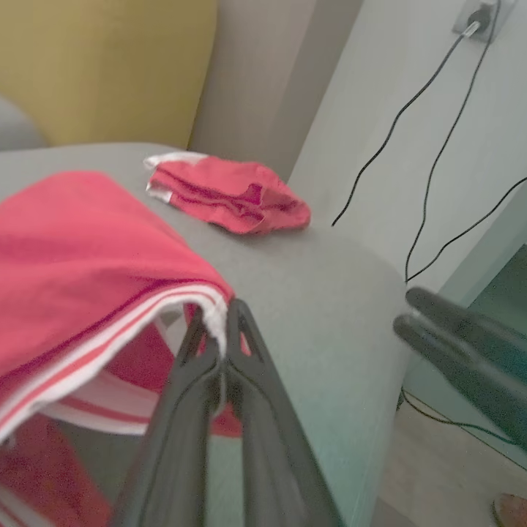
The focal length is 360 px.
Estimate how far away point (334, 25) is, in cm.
72.8
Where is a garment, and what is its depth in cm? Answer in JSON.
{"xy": [231, 192], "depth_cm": 36.3}
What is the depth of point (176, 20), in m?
0.63
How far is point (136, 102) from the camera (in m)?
0.65
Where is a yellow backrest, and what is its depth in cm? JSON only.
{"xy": [94, 61], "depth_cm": 57.8}
